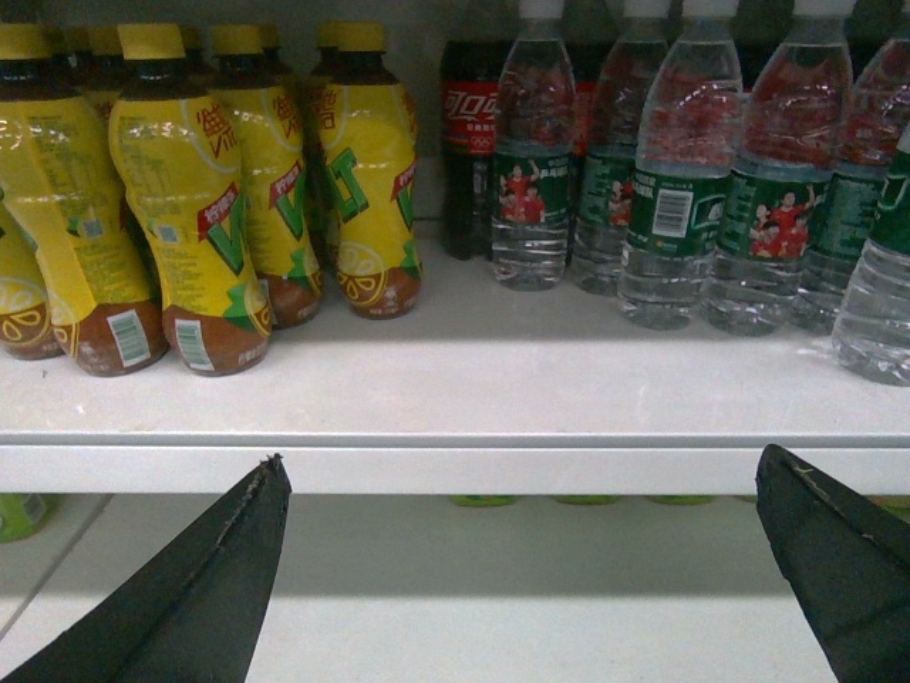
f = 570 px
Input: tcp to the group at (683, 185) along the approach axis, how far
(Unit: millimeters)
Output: 308 mm.
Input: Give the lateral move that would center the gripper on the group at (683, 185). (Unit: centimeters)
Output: Right 13.8 cm.
